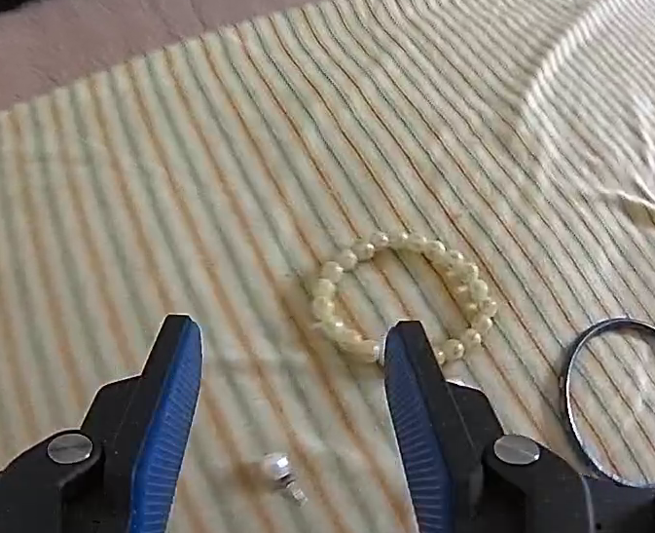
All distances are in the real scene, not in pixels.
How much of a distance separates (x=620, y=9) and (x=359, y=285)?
0.285 meters

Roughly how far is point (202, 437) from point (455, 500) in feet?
0.392

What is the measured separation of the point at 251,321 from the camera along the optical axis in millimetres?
203

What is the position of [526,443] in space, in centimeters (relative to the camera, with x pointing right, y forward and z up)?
(2.9, 8.3, -2.7)

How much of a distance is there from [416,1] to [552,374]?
0.709ft

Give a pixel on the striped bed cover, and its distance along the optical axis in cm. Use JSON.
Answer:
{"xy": [483, 112], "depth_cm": 26.9}

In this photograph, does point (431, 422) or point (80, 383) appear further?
point (80, 383)

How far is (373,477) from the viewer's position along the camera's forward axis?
7.11 inches

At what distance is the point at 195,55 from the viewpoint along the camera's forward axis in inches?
10.41

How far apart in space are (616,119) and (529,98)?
0.053 meters

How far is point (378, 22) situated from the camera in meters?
0.297

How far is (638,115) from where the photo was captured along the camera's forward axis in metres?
0.286

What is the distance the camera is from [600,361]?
211mm

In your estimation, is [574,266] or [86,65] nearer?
[574,266]

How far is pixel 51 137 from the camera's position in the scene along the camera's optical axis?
0.230 m

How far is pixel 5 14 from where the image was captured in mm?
276

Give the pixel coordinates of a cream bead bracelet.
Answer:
(400, 293)

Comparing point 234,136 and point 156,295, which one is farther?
point 234,136

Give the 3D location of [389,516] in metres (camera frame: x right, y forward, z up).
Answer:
(0.020, 0.175, -0.078)
